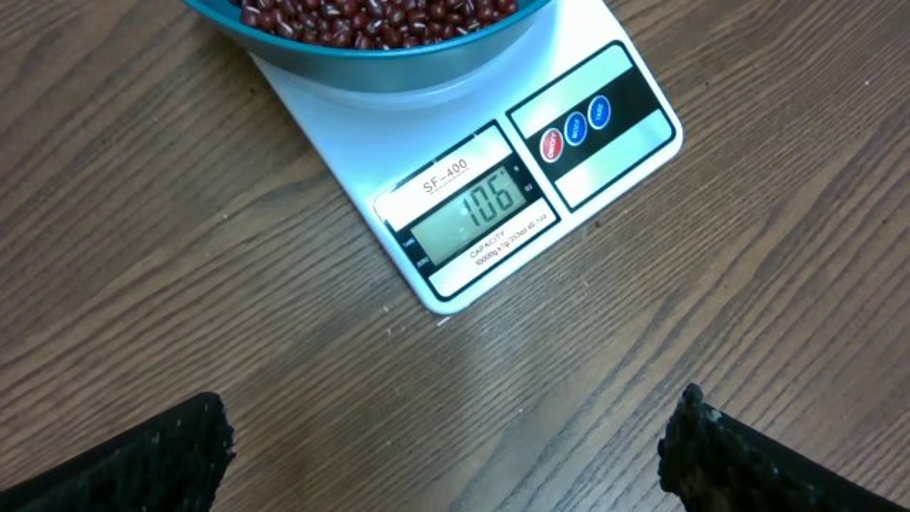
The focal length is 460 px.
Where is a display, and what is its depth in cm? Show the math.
Location: (478, 208)
Endpoints: (423, 246), (515, 182)
Size in pixels = sqrt((515 - 423)**2 + (246 - 182)**2) = 112 px
Actual size ~ 5.1 cm
Distance = focal length * actual size / size in pixels = 460 * 5.1 / 112 = 20.9 cm
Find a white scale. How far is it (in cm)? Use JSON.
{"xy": [478, 162], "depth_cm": 20.9}
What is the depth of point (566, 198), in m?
0.22
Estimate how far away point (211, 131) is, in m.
0.22
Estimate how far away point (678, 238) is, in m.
0.23
